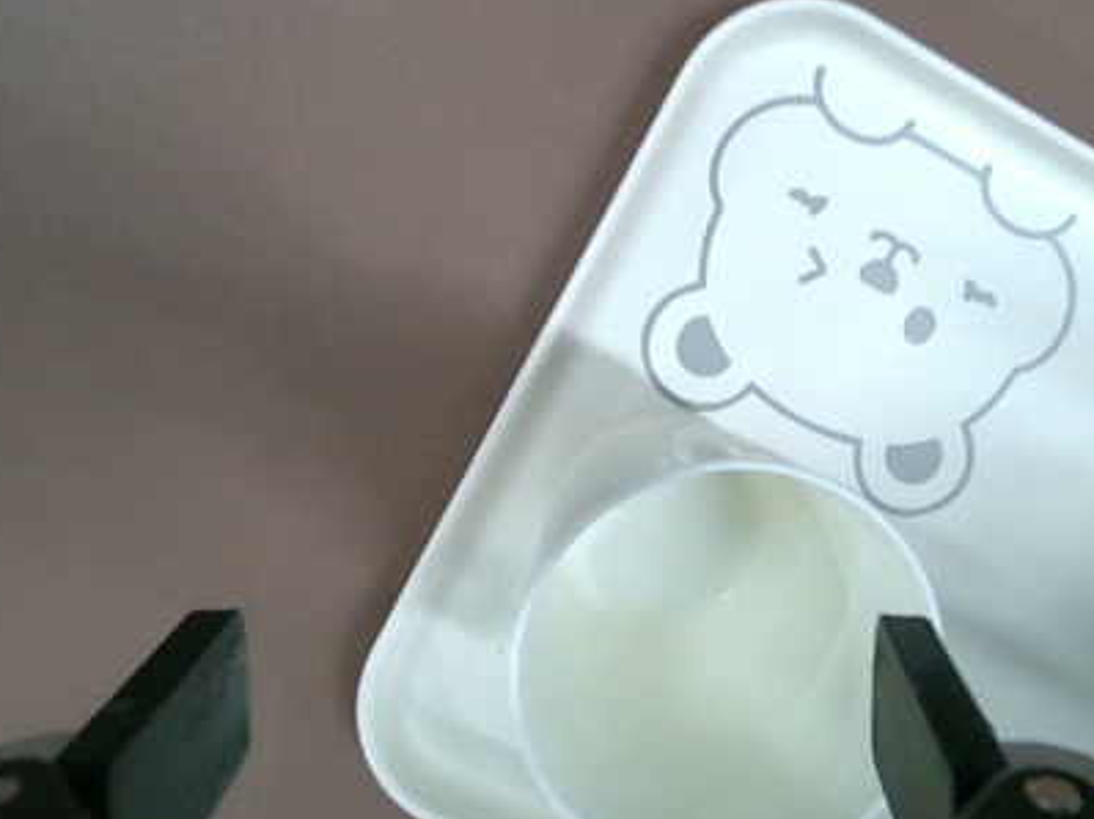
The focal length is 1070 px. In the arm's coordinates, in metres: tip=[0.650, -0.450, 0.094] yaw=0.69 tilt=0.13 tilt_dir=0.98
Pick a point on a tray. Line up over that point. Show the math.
Tray: pixel (853, 259)
Where the gripper would land: (544, 565)
Offset right in the picture ≈ 0.079 m
Offset up in the picture ≈ 0.059 m
Picture right, in the arm's axes = (cos(yaw), sin(yaw)) = (cos(0.69), sin(0.69)) = (0.771, 0.637)
Picture up, in the arm's axes = (-sin(yaw), cos(yaw)) = (-0.637, 0.771)
Move = offset right × picture right + offset up × picture up = 0.079 × (0.771, 0.637) + 0.059 × (-0.637, 0.771) = (0.023, 0.096) m
Target = tip + move = (0.650, -0.450) + (0.023, 0.096) = (0.673, -0.354) m
Distance to move = √(0.023² + 0.096²) = 0.099 m
Lined up already (within 0.02 m)? 0.099 ≥ 0.02, so no
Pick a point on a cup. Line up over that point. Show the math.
Cup: pixel (713, 589)
Where the gripper would land: (544, 565)
Offset right in the picture ≈ 0.042 m
Offset up in the picture ≈ -0.021 m
Picture right, in the arm's axes = (cos(yaw), sin(yaw)) = (cos(0.69), sin(0.69)) = (0.771, 0.637)
Picture up, in the arm's axes = (-sin(yaw), cos(yaw)) = (-0.637, 0.771)
Move = offset right × picture right + offset up × picture up = 0.042 × (0.771, 0.637) + (-0.021) × (-0.637, 0.771) = (0.046, 0.011) m
Target = tip + move = (0.650, -0.450) + (0.046, 0.011) = (0.696, -0.439) m
Distance to move = √(0.046² + 0.011²) = 0.047 m
Lined up already (within 0.02 m)? 0.047 ≥ 0.02, so no
